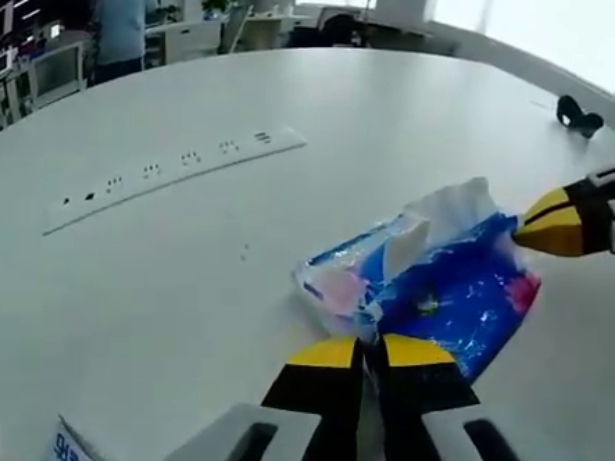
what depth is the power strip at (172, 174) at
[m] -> 0.257 m
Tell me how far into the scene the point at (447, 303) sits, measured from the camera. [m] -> 0.136 m
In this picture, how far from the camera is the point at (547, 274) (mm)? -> 178 mm
